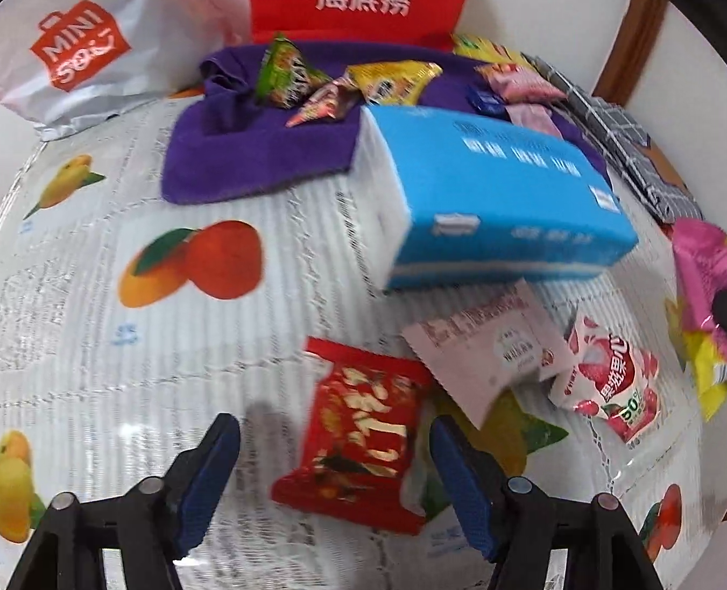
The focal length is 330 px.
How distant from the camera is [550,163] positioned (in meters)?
0.147

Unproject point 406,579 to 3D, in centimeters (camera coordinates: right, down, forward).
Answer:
(1.9, 10.7, 9.1)

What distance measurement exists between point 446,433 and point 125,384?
13.6 cm

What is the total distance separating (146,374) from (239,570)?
0.093 metres

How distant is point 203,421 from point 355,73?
10.71 inches

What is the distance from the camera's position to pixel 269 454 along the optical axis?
114 millimetres

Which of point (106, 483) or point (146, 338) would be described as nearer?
point (106, 483)

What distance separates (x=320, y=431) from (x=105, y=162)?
0.880ft

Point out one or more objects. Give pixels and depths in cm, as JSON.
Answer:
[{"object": "pale pink sachet", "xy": [486, 348], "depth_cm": 13.3}, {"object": "blue tissue pack", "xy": [492, 197], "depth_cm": 12.4}, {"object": "strawberry pouch", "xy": [615, 380], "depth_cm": 12.8}, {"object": "red snack packet", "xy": [362, 434], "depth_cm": 10.3}, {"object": "purple cloth", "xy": [255, 154], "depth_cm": 16.3}]

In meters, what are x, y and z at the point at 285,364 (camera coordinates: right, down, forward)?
(-0.033, 0.029, 0.135)

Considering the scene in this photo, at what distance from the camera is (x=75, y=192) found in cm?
17.6

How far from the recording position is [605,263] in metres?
0.165

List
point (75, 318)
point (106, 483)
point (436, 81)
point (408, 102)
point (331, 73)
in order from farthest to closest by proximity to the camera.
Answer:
point (436, 81) → point (331, 73) → point (408, 102) → point (75, 318) → point (106, 483)

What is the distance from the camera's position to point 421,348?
13.6 cm

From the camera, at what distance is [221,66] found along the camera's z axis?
230 millimetres

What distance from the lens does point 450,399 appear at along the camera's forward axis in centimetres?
13.4

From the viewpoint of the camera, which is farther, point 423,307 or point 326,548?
point 423,307

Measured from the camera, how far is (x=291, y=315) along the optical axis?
0.148 m
